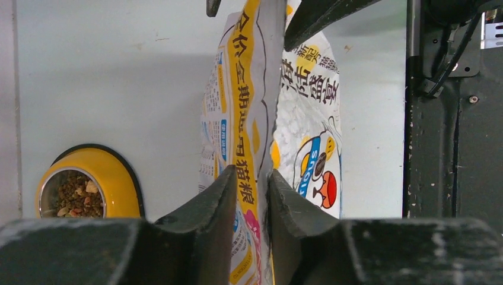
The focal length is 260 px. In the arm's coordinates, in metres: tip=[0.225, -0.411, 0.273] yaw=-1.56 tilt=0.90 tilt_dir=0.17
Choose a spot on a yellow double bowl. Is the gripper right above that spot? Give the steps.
Yellow double bowl: pixel (95, 160)
Going straight down, the gripper lands at: (284, 154)
Error right in the image ≈ -0.329 m
Error up in the image ≈ -0.010 m
Image right, in the arm's axes = (cos(yaw), sin(yaw)) = (cos(-1.56), sin(-1.56)) = (0.011, -1.000)
Image up, in the arm's axes = (-sin(yaw), cos(yaw)) = (1.000, 0.011)
Move = error right × image right + error up × image up = -0.329 × (0.011, -1.000) + (-0.010) × (1.000, 0.011) = (-0.014, 0.329) m
Goal = tip + move = (0.225, -0.411) + (-0.014, 0.329) = (0.211, -0.082) m
Distance to move = √((-0.014)² + 0.329²) = 0.329 m
Lined up (within 0.02 m)? 0.329 ≥ 0.02, so no
